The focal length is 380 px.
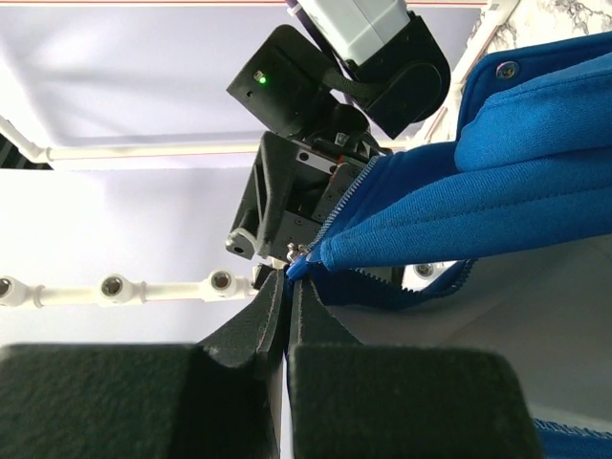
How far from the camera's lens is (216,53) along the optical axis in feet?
2.322

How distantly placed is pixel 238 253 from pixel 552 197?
20.1 cm

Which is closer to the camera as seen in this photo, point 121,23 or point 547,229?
point 547,229

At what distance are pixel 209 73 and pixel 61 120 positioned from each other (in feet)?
1.177

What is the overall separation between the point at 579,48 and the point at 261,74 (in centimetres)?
19.0

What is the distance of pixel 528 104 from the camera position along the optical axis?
4.80 inches

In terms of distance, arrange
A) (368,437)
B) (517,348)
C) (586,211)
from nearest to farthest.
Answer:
1. (368,437)
2. (586,211)
3. (517,348)

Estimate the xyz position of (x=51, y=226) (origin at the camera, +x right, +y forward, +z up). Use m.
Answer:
(-0.605, 0.869, 0.019)

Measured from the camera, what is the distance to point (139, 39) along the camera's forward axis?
2.202ft

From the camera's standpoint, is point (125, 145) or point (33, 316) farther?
point (125, 145)

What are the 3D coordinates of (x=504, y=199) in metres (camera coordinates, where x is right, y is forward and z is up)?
(0.062, 0.117, 0.011)

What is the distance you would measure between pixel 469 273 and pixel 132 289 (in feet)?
1.593

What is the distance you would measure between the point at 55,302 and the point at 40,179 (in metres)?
0.560

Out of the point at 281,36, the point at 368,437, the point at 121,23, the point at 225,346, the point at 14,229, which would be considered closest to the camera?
the point at 368,437

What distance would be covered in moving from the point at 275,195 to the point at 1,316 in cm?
84.3

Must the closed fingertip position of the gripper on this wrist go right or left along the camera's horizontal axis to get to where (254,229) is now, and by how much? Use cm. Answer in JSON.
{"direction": "left", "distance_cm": 2.8}

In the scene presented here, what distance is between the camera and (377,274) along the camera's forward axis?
174mm

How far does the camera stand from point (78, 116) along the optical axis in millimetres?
806

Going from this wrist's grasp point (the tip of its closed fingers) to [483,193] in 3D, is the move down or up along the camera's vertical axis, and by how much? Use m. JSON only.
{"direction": "up", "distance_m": 0.032}

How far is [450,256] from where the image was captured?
0.122 metres

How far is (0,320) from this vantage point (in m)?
0.741

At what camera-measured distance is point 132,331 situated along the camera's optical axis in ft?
2.459

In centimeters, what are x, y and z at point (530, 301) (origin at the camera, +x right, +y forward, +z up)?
(10.4, 17.5, -3.2)

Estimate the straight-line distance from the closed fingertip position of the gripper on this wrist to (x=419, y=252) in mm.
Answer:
51

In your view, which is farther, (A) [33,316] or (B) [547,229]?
(A) [33,316]

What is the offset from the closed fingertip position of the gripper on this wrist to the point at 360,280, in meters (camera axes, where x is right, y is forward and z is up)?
(0.029, 0.016, -0.002)

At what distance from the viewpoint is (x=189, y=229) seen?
0.890m
